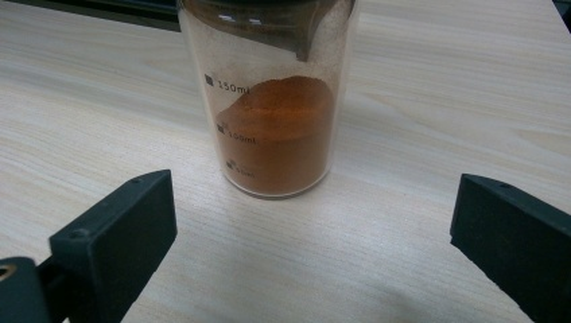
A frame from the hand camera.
Q: Is the orange powder jar nearer the camera than the spot at pixel x=391, y=22, or is it the reverse? Tell me briefly.
A: Closer: the orange powder jar
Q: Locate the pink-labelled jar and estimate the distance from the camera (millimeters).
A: I can't see the pink-labelled jar here.
